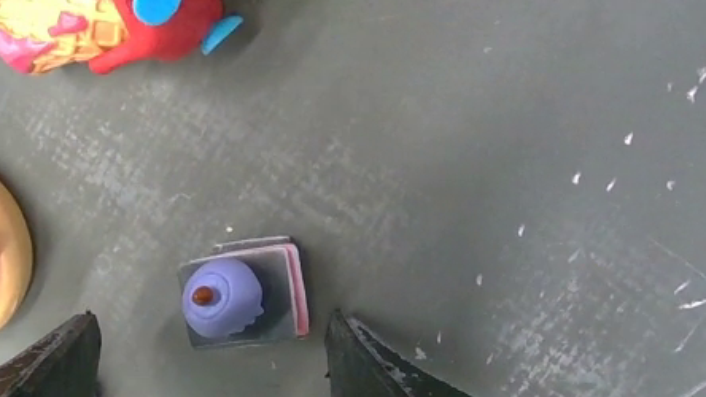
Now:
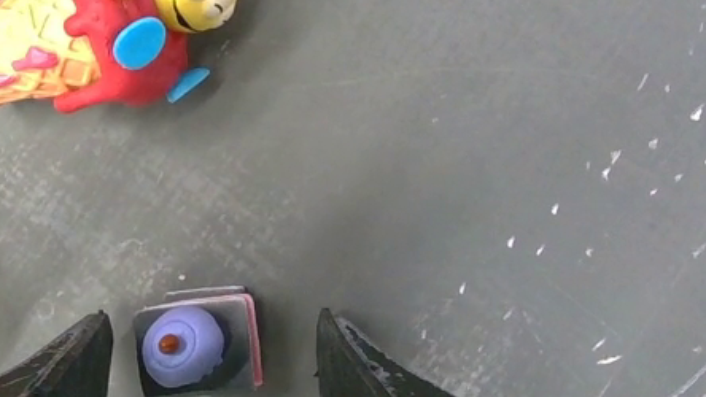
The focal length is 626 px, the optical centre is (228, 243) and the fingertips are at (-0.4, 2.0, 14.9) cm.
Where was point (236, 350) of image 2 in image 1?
[276, 299]
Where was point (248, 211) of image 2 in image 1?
[292, 160]
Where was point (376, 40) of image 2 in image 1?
out of view
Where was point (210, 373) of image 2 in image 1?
[253, 323]
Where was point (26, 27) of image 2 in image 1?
out of view
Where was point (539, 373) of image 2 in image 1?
[611, 320]
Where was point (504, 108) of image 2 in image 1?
[569, 29]
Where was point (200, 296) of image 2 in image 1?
[245, 247]
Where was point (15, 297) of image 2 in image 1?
[76, 254]
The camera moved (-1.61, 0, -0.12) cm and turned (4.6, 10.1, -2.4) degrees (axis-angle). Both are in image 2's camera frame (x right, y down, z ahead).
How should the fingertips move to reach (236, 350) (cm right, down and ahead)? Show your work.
In image 1: (276, 299)
Lens distortion: small
With the camera's turn undone = (276, 299) rotated by (-4.6, -10.1, 2.4) degrees = (162, 350)
Disparity in x = 162 - 236 = -74 px
Pixels from centre = 162 - 228 = -66 px
Depth = (focal length · move right - pixels from centre · move ahead) / disparity = (626 · (-1.61) - (-66) · (-0.12)) / (-74) = (-1007.86 - 7.92) / (-74) = -1015.78 / (-74) = 13.7 cm
Right of the camera = (x - centre x) · depth / focal length = (236 - 228) · 13.7 / 626 = 0.2 cm
Down from the camera = (y - centre y) · depth / focal length = (350 - 243) · 13.7 / 626 = 2.3 cm
Offset = (right, down, depth) - fingertips = (0.2, 2.3, 13.7) - (-0.4, 2.0, 14.9) = (0.6, 0.3, -1.2) cm
Would the fingertips close on that exact spot? yes
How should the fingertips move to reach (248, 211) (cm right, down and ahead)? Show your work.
In image 1: (292, 160)
Lens distortion: small
With the camera's turn undone = (292, 160) rotated by (-4.6, -10.1, 2.4) degrees = (184, 211)
Disparity in x = 184 - 248 = -64 px
Pixels from centre = 184 - 228 = -44 px
Depth = (focal length · move right - pixels from centre · move ahead) / disparity = (626 · (-1.61) - (-44) · (-0.12)) / (-64) = (-1007.86 - 5.28) / (-64) = -1013.14 / (-64) = 15.8 cm
Right of the camera = (x - centre x) · depth / focal length = (248 - 228) · 15.8 / 626 = 0.5 cm
Down from the camera = (y - centre y) · depth / focal length = (211 - 243) · 15.8 / 626 = -0.8 cm
Offset = (right, down, depth) - fingertips = (0.5, -0.8, 15.8) - (-0.4, 2.0, 14.9) = (0.9, -2.8, 0.9) cm
Would the fingertips close on that exact spot? no
